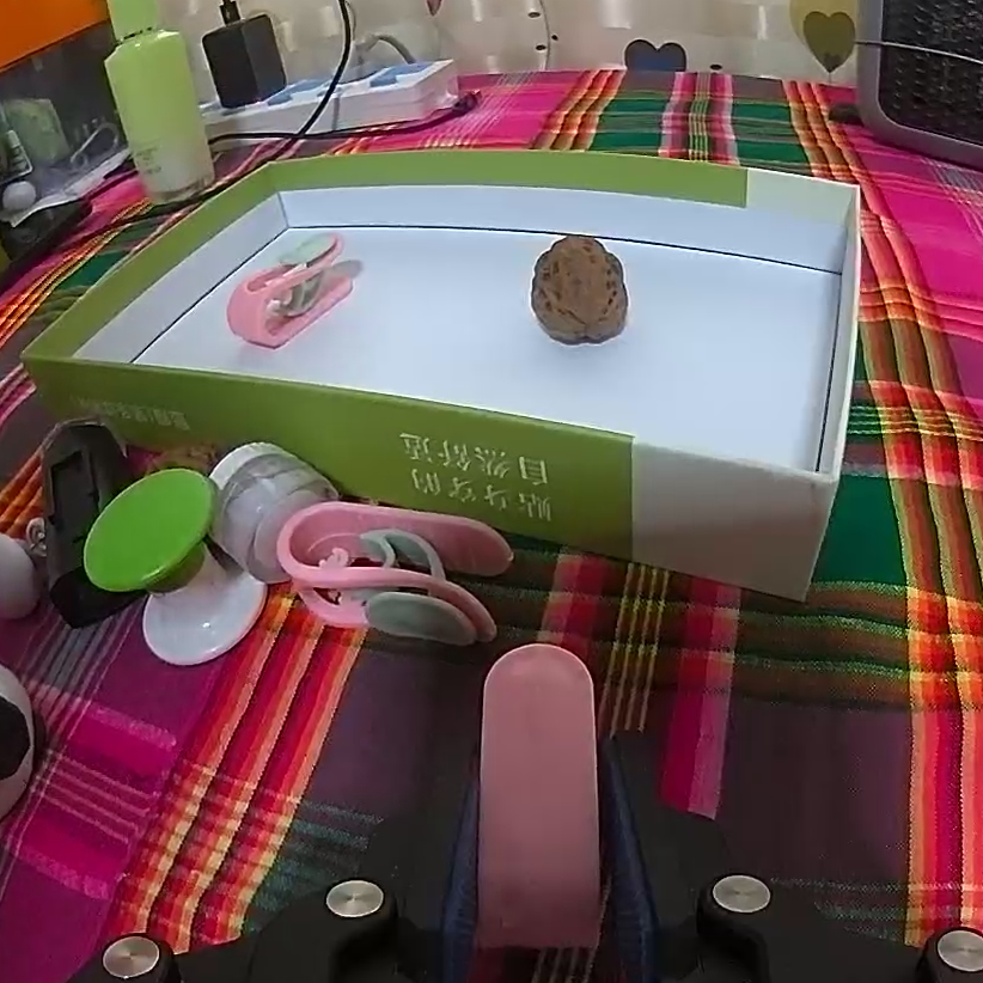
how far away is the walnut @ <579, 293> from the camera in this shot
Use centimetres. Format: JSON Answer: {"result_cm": 19.3}
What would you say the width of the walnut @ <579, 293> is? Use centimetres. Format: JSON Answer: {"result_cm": 2.7}
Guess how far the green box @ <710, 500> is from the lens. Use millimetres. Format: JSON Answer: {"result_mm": 135}
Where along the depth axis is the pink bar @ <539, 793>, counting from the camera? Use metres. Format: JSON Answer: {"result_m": 0.111}
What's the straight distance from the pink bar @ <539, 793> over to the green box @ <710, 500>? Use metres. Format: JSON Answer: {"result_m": 0.062}
